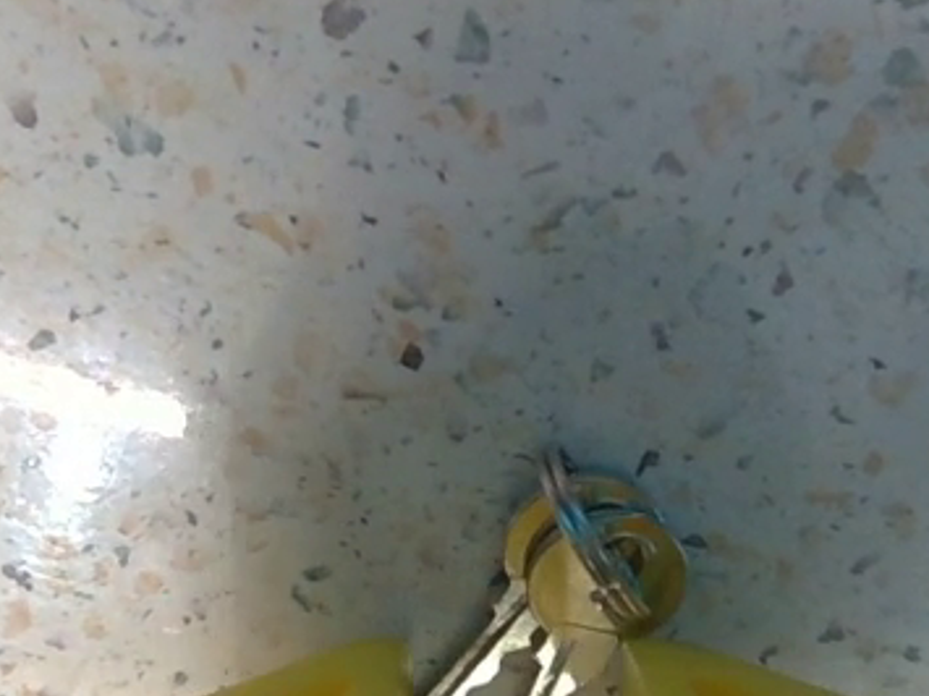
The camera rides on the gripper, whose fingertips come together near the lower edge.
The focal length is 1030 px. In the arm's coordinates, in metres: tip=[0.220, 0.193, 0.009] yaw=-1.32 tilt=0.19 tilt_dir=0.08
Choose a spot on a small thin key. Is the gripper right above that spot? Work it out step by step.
Small thin key: at (511, 626)
Going straight down, the gripper lands at: (515, 683)
Error right in the image ≈ 0.000 m
Error up in the image ≈ 0.006 m
Image right, in the arm's axes = (cos(yaw), sin(yaw)) = (cos(-1.32), sin(-1.32)) = (0.248, -0.969)
Image up, in the arm's axes = (-sin(yaw), cos(yaw)) = (0.969, 0.248)
Move = error right × image right + error up × image up = 0.000 × (0.248, -0.969) + 0.006 × (0.969, 0.248) = (0.006, 0.001) m
Goal = tip + move = (0.220, 0.193) + (0.006, 0.001) = (0.226, 0.194) m
Length of the move = √(0.006² + 0.001²) = 0.006 m
Lined up (within 0.02 m)? 0.006 < 0.02, so yes
